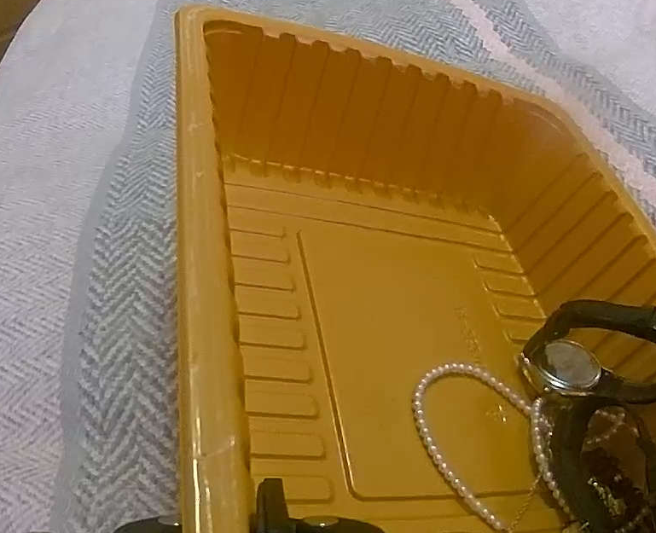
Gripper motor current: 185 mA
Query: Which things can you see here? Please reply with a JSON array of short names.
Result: ["plastic tray", "woven cloth", "pearl-like bead strand", "wristwatch", "thin gold-coloured chain", "black gripper parts"]
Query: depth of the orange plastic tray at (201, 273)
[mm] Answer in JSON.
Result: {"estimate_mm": 158}
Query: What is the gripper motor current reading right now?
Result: The gripper motor current is 185 mA.
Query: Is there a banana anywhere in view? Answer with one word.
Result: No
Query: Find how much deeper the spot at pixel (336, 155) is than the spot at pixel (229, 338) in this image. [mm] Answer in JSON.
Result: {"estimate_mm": 165}
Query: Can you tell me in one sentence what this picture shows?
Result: A ribbed yellow-orange plastic tray sits on a grey and white patterned cloth, with a watch and some jewellery gathered in its lower right corner.
